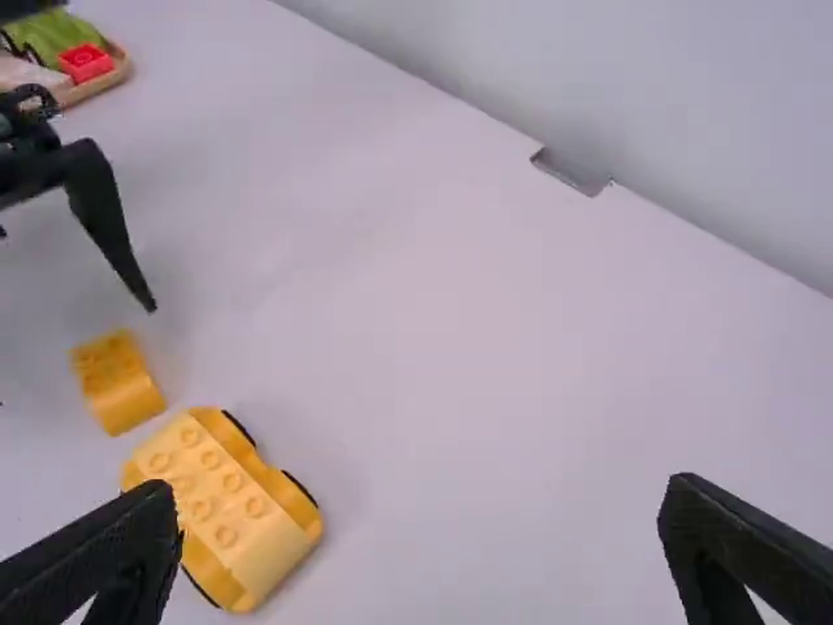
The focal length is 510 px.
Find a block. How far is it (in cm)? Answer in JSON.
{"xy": [122, 396], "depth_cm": 26.9}
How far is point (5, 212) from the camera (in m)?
0.365
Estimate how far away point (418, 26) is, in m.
0.489
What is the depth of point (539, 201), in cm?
40.2
